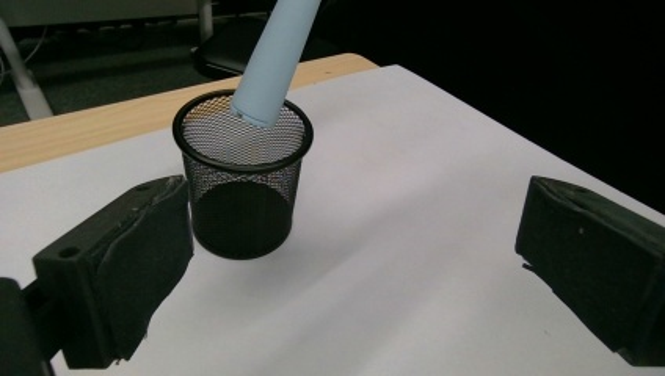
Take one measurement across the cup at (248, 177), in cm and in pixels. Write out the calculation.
Real span ≈ 7.7 cm
Edge pixels: (184, 164), (297, 187)
Span in pixels = √((297 − 184)² + (187 − 164)²) = 115 px
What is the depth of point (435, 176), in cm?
38.7
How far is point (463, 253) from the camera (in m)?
0.313
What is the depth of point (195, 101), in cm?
23.5
